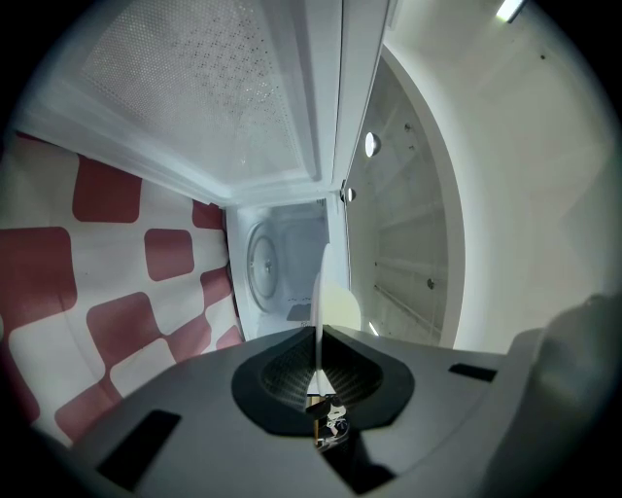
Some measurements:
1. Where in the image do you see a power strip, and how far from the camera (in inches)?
No power strip in view, so I can't say.
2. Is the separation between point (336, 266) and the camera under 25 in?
Yes.
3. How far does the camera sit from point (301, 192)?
9.4 in.
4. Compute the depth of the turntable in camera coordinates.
Depth: 15.0 in.
